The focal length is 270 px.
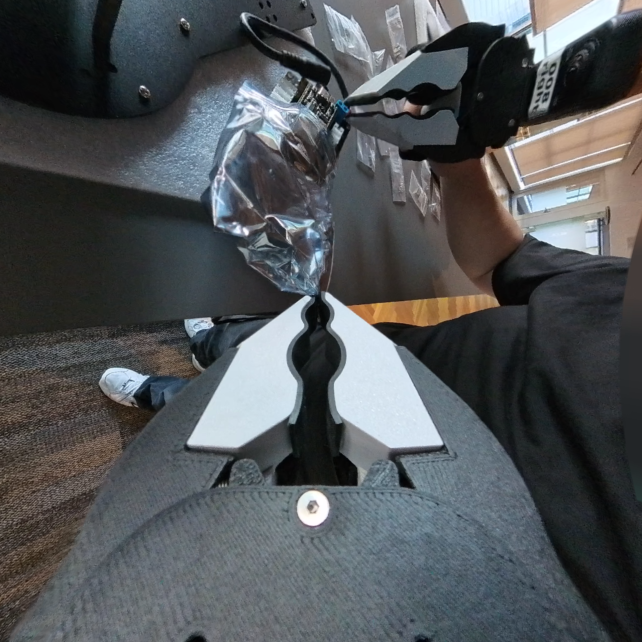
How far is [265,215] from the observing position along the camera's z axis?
13.2 cm

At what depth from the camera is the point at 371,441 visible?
0.216 ft

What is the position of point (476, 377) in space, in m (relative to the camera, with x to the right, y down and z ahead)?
(0.162, 0.059, 0.281)

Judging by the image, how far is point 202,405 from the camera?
7.5 cm

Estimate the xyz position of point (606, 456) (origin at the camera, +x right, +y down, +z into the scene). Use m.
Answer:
(0.206, 0.098, 0.195)

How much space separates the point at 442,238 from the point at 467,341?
284 millimetres

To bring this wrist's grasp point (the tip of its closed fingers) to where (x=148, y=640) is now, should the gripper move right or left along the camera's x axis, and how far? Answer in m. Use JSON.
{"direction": "left", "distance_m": 0.023}

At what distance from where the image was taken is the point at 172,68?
0.481 feet

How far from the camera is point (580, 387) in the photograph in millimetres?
226

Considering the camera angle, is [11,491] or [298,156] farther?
[11,491]

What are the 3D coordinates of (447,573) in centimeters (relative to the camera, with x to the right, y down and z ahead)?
(2.0, 4.0, 4.2)

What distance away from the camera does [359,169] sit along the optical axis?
0.994 ft

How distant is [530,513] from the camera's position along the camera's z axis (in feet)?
0.173

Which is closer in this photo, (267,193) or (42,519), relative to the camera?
(267,193)

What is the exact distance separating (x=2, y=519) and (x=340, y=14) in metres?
1.379

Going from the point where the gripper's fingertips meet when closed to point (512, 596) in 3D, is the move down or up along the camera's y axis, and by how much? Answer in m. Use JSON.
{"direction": "down", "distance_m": 0.055}

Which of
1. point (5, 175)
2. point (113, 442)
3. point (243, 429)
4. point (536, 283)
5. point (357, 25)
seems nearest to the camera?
point (243, 429)

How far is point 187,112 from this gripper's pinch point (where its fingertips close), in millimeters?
134

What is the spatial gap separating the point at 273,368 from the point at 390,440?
0.041 metres

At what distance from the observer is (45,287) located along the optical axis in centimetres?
11.6

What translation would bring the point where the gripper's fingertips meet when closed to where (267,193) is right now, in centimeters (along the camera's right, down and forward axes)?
(-2.6, -4.9, -2.0)

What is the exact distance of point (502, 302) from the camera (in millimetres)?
423

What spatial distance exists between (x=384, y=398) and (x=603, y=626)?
0.247 m

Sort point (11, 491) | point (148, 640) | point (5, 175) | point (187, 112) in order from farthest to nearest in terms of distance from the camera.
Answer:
point (11, 491) > point (187, 112) > point (5, 175) > point (148, 640)

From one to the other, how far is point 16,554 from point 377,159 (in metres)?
1.381

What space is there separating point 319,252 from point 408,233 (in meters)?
0.305

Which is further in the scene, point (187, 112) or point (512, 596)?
point (187, 112)
